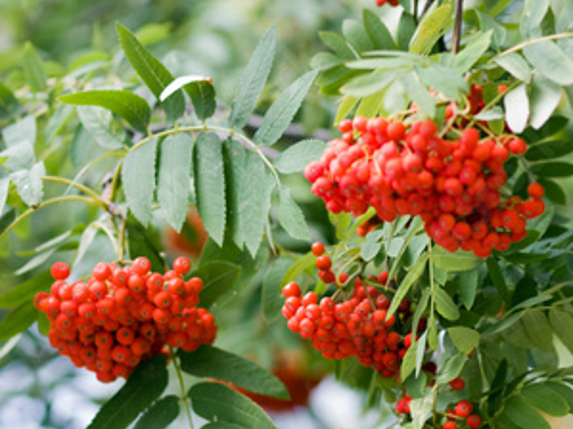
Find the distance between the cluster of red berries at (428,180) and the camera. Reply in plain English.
The camera is separated from the cluster of red berries at (428,180) by 583 mm.
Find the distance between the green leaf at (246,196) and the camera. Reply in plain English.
The camera is separated from the green leaf at (246,196) by 737 mm.
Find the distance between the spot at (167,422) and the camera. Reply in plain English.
The camera is separated from the spot at (167,422) by 784 mm.
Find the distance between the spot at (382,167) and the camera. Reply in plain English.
The camera is separated from the spot at (382,167) by 586 mm.
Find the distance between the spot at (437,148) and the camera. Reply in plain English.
The camera is separated from the spot at (437,148) by 585 mm.
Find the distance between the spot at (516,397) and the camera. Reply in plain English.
The camera is separated from the spot at (516,397) by 685 mm.
